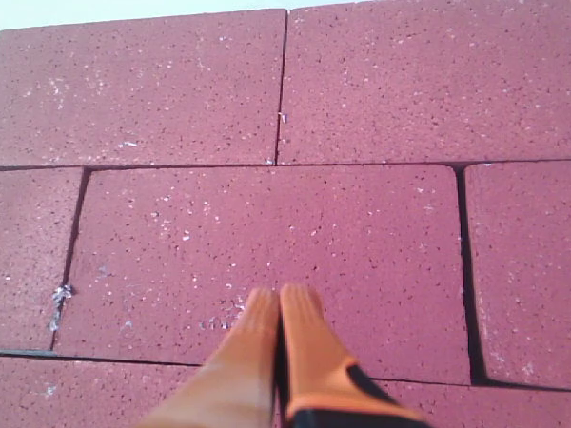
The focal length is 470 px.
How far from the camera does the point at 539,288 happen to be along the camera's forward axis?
242 millimetres

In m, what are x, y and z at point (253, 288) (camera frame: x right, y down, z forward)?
(-0.019, 0.043, 0.274)

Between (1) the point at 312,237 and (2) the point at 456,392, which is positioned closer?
(2) the point at 456,392

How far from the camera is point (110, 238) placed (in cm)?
30.3

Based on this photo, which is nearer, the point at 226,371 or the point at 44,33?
the point at 226,371

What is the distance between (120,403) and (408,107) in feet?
0.79

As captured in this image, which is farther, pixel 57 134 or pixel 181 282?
pixel 57 134

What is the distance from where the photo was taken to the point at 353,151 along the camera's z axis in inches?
11.20

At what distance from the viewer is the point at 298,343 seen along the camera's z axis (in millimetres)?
88

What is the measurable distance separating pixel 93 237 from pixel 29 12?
279 millimetres

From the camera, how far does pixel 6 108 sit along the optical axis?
35.2 cm

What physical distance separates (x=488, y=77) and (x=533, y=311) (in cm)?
13.6

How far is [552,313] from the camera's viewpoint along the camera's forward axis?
23.8 centimetres

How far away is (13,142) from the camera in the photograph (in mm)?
341

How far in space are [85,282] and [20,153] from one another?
114 mm

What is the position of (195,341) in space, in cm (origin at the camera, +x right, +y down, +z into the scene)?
(-5.2, 7.3, 27.2)

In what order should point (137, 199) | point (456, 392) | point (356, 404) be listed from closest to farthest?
1. point (356, 404)
2. point (456, 392)
3. point (137, 199)

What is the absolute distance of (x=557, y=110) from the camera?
0.27 meters

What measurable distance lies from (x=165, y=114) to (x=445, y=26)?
0.19 metres

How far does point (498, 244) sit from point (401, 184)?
6.0 centimetres

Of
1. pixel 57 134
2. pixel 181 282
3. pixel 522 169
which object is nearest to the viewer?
pixel 522 169

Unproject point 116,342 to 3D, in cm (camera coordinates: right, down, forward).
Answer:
(-10.0, 7.6, 28.2)

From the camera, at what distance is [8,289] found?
307mm
